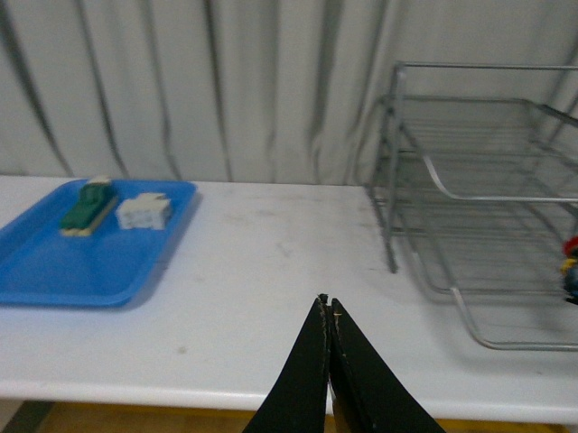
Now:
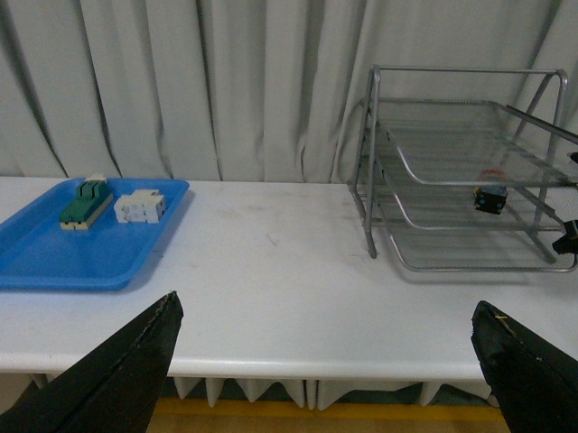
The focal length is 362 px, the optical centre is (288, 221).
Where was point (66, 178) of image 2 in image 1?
[70, 178]
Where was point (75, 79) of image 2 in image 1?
[76, 76]
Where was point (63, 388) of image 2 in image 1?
on the gripper
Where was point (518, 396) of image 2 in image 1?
on the gripper
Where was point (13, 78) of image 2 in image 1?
[13, 75]
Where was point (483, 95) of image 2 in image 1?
[516, 93]
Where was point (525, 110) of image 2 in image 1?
[563, 110]
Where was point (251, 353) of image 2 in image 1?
[261, 384]
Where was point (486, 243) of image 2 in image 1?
[516, 256]
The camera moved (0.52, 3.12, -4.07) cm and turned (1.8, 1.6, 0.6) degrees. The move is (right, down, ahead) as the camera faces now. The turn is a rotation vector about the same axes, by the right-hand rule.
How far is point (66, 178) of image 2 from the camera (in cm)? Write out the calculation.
Match in image 1: (70, 178)
Lens distortion: small
With the camera's turn undone = (70, 178) rotated by (-1.8, -1.6, -0.6) degrees = (56, 191)
Parallax in y = 191 - 178 = 13 px
Pixels from centre = 191 - 221 = -30 px
Depth = (focal length * move down - pixels from centre * move ahead) / parallax = (362 * 3.12 - (-30) * (-4.07)) / 13 = (1129.44 - 122.1) / 13 = 1007.34 / 13 = 77.5 cm
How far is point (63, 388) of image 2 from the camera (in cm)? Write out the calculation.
Match in image 1: it moves with the camera, so can't triangulate
Depth: about 6.5 cm
